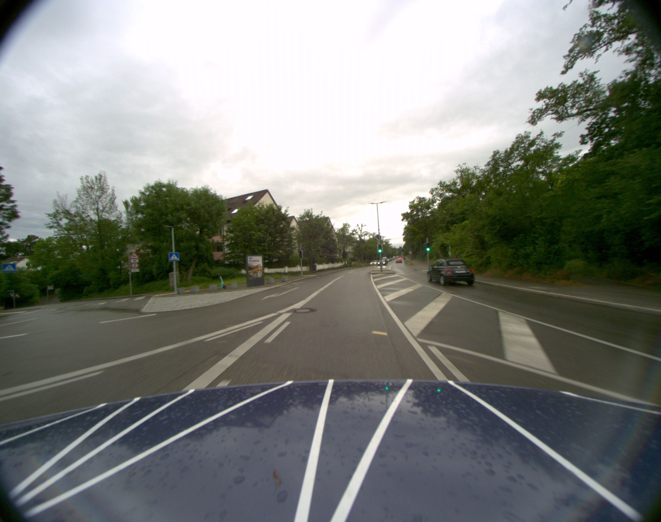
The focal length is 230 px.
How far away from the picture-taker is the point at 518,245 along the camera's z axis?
46.4 feet

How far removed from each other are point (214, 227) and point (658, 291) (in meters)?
28.7

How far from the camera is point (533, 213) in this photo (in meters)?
12.5

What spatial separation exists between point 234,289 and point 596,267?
26.0m

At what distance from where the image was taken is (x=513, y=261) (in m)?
14.9

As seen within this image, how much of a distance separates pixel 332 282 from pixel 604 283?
15.4 m

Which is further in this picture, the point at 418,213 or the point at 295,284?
the point at 418,213

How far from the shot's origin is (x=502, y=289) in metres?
11.2

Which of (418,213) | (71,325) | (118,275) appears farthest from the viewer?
(418,213)

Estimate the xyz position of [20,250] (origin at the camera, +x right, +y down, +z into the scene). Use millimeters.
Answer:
(-24586, -1000, 18330)

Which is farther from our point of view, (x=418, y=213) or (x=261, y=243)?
(x=418, y=213)

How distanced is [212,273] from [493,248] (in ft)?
86.5

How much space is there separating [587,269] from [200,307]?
2557 centimetres

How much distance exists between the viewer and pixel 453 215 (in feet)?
123

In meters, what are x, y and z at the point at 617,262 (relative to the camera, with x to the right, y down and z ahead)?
(17.82, -0.04, 14.49)

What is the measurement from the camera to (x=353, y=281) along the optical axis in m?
17.9

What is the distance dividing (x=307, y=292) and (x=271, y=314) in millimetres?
5474

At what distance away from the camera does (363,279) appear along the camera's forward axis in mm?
18912

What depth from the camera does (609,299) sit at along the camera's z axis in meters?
7.88

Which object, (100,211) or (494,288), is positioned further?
(100,211)

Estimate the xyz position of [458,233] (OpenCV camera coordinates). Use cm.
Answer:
(1423, -339, 2605)

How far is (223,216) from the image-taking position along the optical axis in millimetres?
24077

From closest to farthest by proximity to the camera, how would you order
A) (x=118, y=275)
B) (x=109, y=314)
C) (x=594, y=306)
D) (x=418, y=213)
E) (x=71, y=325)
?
(x=594, y=306) → (x=71, y=325) → (x=109, y=314) → (x=118, y=275) → (x=418, y=213)
